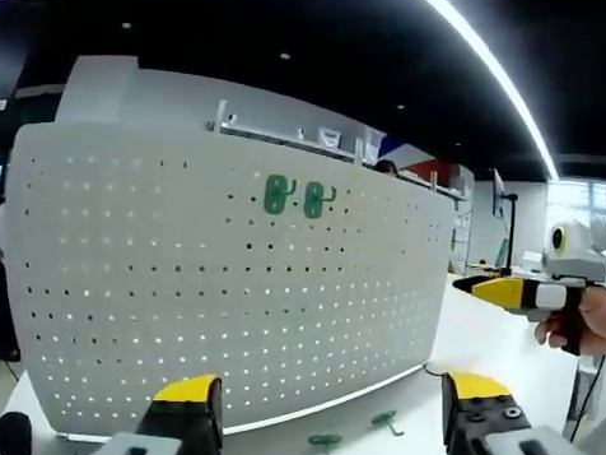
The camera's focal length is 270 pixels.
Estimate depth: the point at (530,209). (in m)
approximately 4.11 m
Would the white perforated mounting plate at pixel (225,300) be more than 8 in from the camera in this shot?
yes
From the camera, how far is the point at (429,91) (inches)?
approximately 104 in
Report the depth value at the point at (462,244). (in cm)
approximately 435 cm
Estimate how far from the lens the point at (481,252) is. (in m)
approximately 4.49 m
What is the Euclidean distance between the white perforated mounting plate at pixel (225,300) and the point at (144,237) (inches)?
approximately 4 in
